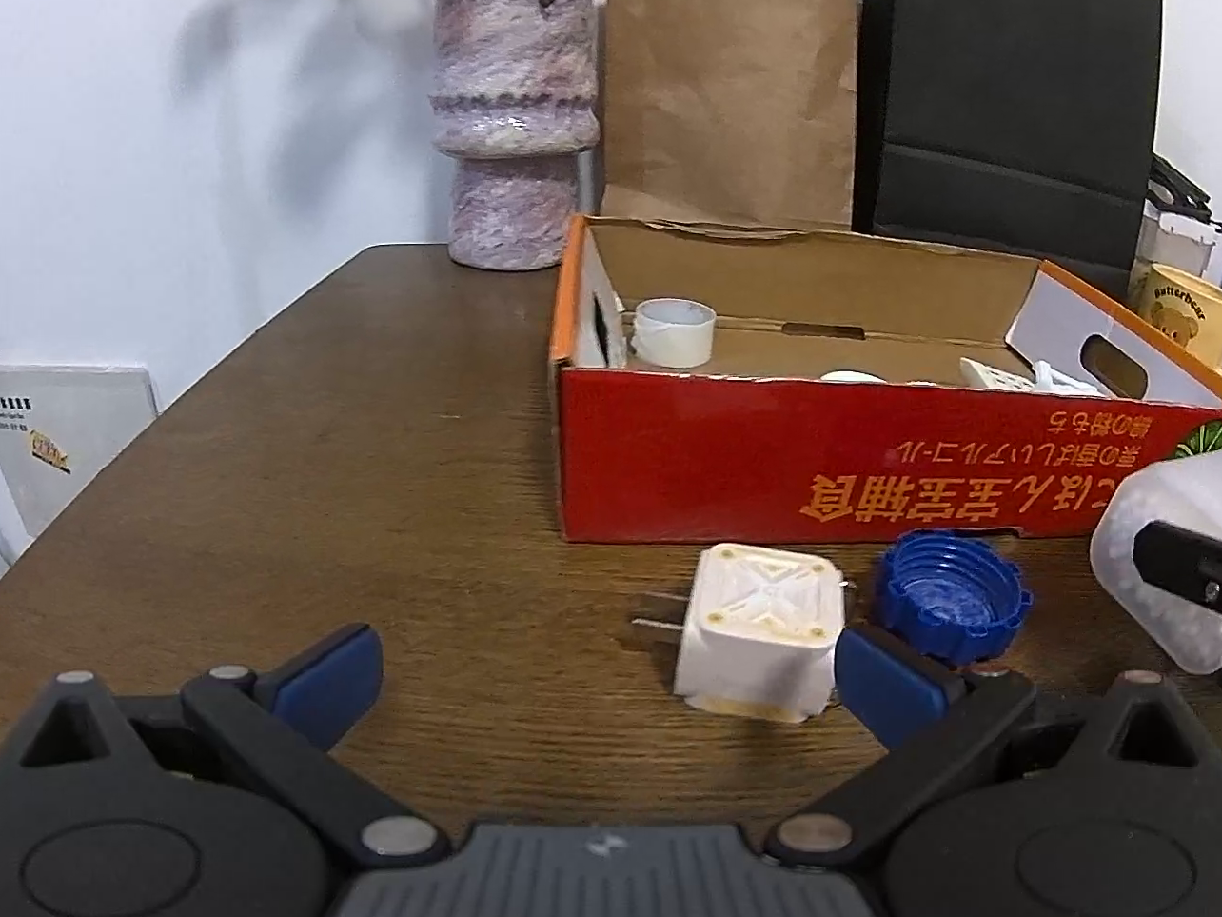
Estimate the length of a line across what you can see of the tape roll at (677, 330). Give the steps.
Real size ≈ 4.5 cm
Edge pixels: (632, 330), (713, 337)
Apparent size = sqrt((713 - 632)^2 + (337 - 330)^2) = 81 px
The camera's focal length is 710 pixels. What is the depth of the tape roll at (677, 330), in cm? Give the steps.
Depth = focal length * real size / apparent size = 710 * 4.5 / 81 = 39.4 cm
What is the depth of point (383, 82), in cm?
57.8
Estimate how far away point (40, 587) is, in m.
0.215
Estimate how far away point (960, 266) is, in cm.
42.8
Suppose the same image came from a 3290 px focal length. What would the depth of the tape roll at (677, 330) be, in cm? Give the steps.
Depth = focal length * real size / apparent size = 3290 * 4.5 / 81 = 182.8 cm
